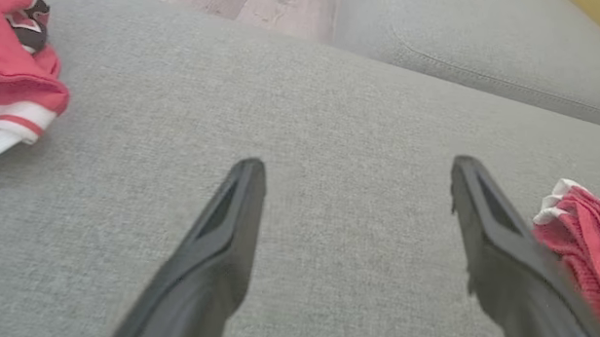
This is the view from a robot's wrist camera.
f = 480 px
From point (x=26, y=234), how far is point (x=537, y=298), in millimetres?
207
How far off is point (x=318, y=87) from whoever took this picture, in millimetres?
363
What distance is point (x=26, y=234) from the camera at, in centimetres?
21.3
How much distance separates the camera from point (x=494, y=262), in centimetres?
7.9
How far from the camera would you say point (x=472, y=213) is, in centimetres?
8.9
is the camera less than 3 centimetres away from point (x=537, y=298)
no
